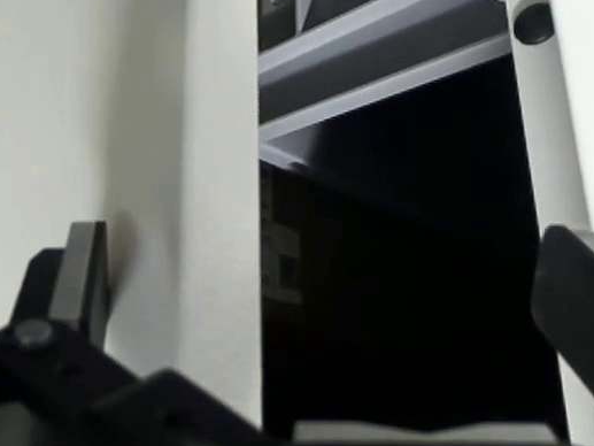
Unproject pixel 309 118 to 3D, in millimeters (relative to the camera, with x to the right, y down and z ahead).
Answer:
(5, -53, 399)

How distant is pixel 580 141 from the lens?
24.7 cm

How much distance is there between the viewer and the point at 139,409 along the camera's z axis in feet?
0.306

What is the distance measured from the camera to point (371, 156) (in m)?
0.488

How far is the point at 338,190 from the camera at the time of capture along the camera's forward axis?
0.493m

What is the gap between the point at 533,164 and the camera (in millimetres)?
267

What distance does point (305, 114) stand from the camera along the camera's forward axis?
39.7cm

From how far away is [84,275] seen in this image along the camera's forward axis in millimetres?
136

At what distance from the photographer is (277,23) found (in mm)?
427

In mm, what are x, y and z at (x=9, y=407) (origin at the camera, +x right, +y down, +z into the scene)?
(-39, 25, 104)

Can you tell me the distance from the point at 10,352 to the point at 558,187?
19.6 centimetres

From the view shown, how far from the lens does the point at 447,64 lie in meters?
0.351

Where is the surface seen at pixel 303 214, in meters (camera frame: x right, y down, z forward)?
(0.003, -0.006, 0.538)
